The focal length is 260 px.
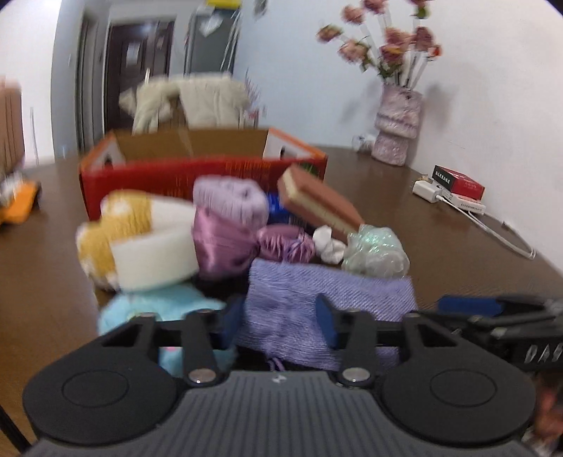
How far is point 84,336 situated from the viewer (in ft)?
0.472

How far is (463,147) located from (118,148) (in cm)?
81.0

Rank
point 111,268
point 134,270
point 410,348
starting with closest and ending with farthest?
point 410,348 < point 134,270 < point 111,268

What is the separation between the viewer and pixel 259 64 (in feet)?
5.884

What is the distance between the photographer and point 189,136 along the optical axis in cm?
46.3

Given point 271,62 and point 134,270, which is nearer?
point 134,270

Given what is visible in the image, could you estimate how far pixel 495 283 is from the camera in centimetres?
26.5

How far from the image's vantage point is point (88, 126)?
9.256ft

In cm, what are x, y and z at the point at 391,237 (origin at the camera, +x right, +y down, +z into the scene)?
(10.0, 0.2, 22.2)

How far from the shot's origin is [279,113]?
61.91 inches

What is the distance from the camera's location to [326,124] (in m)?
1.143

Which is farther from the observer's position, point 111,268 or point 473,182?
point 473,182

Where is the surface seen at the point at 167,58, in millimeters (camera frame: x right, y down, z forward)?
(-1879, -2921, 3336)

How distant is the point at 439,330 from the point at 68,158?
0.746 m

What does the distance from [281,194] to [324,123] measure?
102.4cm

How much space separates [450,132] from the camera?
57.8 centimetres

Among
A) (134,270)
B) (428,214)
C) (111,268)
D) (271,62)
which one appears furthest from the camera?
(271,62)

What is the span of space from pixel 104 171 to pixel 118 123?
4.559 metres

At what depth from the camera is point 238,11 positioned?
2118mm

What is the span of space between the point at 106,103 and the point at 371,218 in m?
4.756

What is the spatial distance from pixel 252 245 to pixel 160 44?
15.497 feet

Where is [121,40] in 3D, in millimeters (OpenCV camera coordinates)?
(-2598, -3184, 2800)

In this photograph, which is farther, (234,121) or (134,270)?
(234,121)
